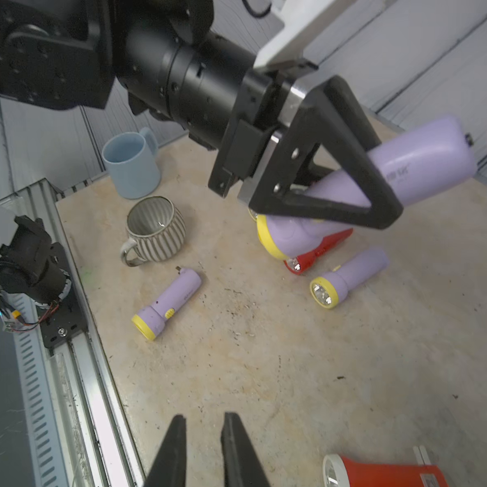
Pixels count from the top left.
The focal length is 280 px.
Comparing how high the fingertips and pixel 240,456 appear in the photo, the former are higher.
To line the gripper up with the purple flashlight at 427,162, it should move 0.115 meters right and 0.067 meters up.
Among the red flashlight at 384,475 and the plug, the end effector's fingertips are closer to the red flashlight.
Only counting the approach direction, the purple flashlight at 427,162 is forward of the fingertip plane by 0.090 meters.
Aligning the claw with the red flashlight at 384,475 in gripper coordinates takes 0.183 meters right and 0.223 meters down.
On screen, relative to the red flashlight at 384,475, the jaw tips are higher.
